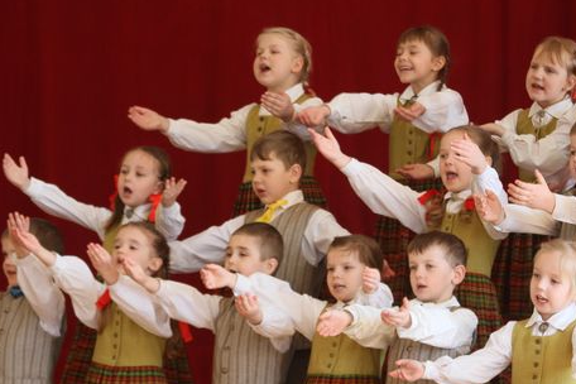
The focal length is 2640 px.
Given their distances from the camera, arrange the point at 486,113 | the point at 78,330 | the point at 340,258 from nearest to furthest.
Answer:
the point at 340,258
the point at 78,330
the point at 486,113

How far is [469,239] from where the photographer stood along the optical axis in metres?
7.96

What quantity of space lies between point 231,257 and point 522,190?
98cm

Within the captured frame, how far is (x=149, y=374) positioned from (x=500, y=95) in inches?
117

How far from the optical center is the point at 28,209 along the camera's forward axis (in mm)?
11660

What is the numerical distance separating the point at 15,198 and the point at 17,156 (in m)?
0.20

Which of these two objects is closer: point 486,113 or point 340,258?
point 340,258

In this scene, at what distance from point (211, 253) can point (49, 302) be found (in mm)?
725

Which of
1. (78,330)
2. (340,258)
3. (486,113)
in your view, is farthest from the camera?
(486,113)

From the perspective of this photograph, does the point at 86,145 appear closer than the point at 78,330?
No

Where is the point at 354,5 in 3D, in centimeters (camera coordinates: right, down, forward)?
(28, -77, 1097)

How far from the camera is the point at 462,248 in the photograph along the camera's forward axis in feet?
24.4

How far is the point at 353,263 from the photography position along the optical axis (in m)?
7.56

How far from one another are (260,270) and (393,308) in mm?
773

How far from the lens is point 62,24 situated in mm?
11617

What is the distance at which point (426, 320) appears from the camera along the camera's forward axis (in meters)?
7.18

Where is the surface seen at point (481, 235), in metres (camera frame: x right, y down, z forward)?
(0.59, 0.13, 7.98)

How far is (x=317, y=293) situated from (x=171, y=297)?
852 mm

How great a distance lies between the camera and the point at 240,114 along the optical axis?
9.49 m

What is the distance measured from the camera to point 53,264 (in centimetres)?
800

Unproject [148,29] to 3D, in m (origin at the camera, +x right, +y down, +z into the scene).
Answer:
(-0.60, -0.70, 11.47)

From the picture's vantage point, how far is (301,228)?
8.37 metres

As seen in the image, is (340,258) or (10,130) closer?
(340,258)
